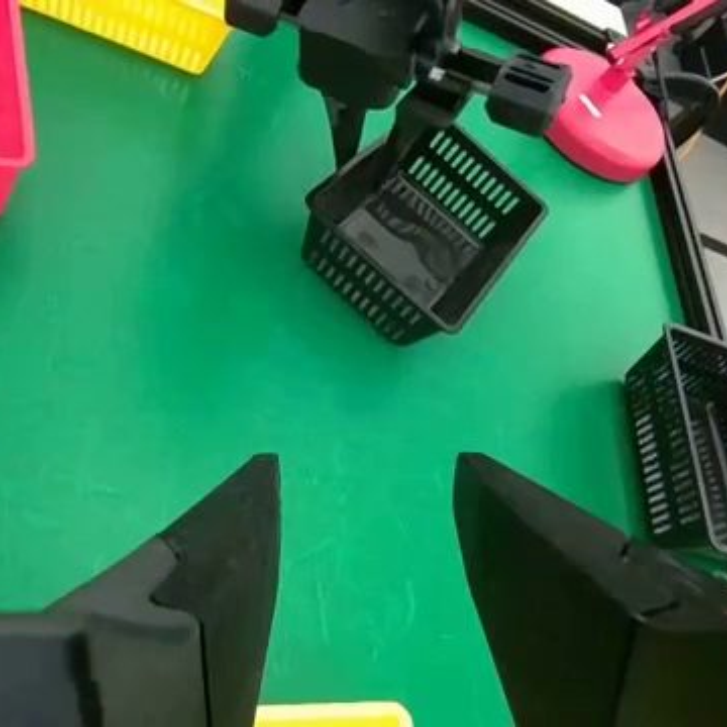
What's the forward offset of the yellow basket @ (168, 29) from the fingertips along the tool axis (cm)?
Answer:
36 centimeters
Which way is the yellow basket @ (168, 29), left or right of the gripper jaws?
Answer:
Left
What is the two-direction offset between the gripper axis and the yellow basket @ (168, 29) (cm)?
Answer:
Left: 10 centimeters, then up: 11 centimeters
